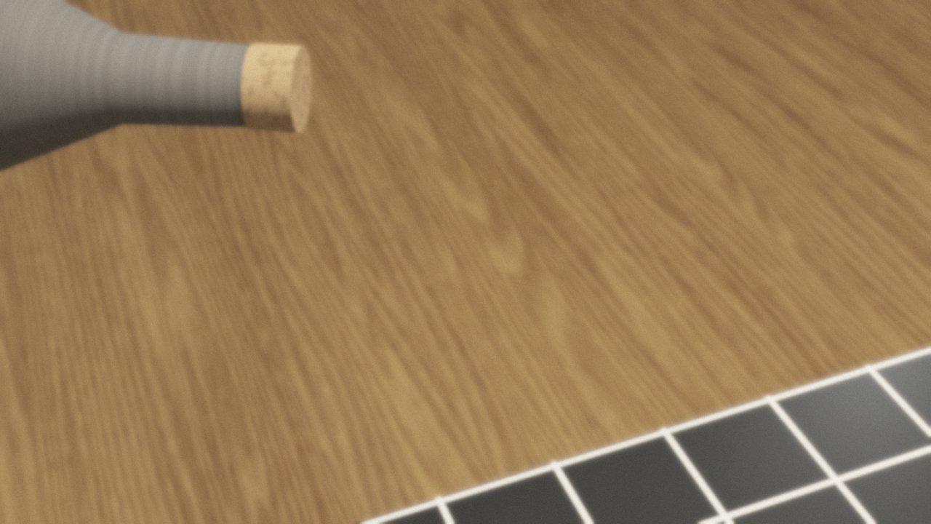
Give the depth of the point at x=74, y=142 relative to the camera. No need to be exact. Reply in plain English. Approximately 46 centimeters.
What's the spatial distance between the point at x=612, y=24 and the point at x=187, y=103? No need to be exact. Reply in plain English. Straight line: 250 centimeters.
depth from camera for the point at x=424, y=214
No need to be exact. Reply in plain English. Estimated at 232 centimeters.
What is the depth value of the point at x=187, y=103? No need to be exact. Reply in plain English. Estimated at 44 centimeters.
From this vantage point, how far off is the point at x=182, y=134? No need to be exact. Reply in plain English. It's roughly 256 centimeters from the lens.
